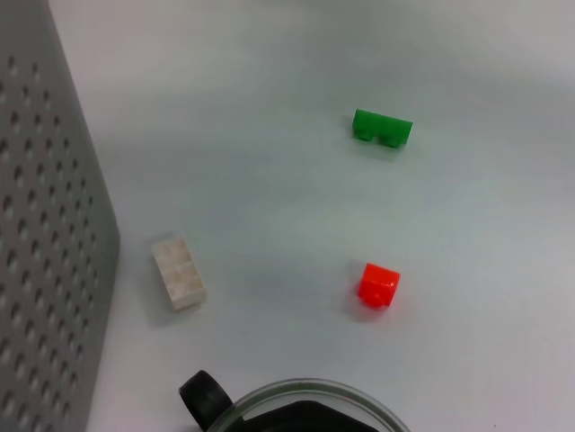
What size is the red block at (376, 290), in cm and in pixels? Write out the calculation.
Physical span ≈ 1.9 cm
Edges: (371, 307), (384, 268)
Span in pixels = √((384 - 371)² + (307 - 268)²) = 41 px
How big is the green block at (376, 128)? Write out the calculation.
Physical span ≈ 3.1 cm
Edges: (353, 122), (407, 136)
Span in pixels = √((407 - 353)² + (136 - 122)²) = 56 px
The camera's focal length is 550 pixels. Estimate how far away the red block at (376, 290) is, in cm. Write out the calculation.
Distance from the camera = focal length × physical span / span in pixels = 550 × 1.9 / 41 = 25.5 cm
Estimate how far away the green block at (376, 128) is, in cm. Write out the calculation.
Distance from the camera = focal length × physical span / span in pixels = 550 × 3.1 / 56 = 30.4 cm
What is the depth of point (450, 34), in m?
0.377
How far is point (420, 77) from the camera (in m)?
0.351
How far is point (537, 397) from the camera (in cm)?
23.0
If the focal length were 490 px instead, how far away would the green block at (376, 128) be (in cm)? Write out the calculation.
Distance from the camera = focal length × physical span / span in pixels = 490 × 3.1 / 56 = 27.1 cm
